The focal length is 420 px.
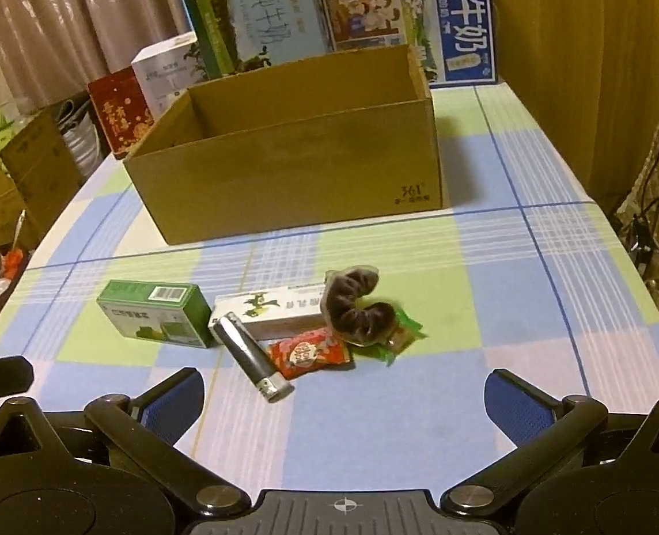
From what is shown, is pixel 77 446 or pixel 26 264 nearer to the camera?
pixel 77 446

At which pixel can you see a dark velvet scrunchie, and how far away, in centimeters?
[356,311], 32.7 centimeters

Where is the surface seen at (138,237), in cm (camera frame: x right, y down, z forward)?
(-26.5, -4.2, 55.8)

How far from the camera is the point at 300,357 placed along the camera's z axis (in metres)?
0.34

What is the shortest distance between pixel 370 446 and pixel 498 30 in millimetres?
771

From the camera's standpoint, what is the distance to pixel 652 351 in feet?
0.89

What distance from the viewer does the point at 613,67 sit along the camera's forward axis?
2.331 ft

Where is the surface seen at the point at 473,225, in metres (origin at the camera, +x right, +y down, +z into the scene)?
(0.150, -0.044, 0.431)

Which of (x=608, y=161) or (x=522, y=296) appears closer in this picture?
(x=522, y=296)

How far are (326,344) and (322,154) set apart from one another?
18.9 cm

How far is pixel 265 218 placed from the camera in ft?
1.59

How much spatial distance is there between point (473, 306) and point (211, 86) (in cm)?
47.9

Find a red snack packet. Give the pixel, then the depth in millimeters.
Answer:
(311, 353), 338 millimeters

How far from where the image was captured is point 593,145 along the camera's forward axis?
2.769 feet

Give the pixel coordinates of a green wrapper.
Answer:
(404,331)

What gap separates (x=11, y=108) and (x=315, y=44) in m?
1.33

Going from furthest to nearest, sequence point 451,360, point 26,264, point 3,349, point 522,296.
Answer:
point 26,264, point 3,349, point 522,296, point 451,360

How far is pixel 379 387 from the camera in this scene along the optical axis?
0.32 meters

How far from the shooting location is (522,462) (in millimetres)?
64

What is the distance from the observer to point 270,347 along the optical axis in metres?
0.37
